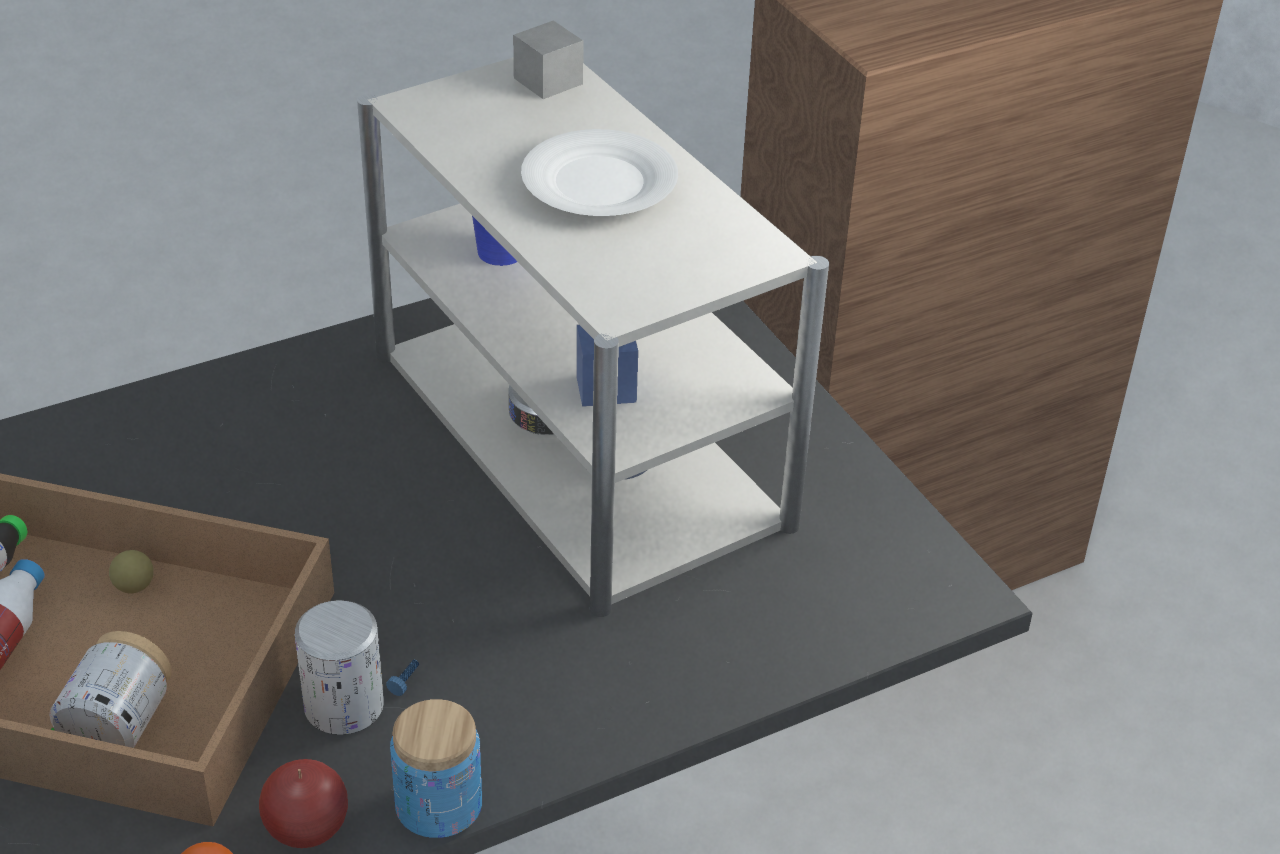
### Report the depth value at the can located at 339,667.
[A] 5.67 m [B] 0.96 m [C] 3.14 m [D] 1.74 m
[D]

### What's the z-distance of point 807,261 from the camera?
[A] 1.81 m [B] 2.98 m
[A]

### please estimate depth for the plate located at 599,172
[A] 0.50 m [B] 1.91 m [C] 0.98 m
[B]

### Report the depth value at point 620,455.
[A] 1.85 m [B] 3.93 m
[A]

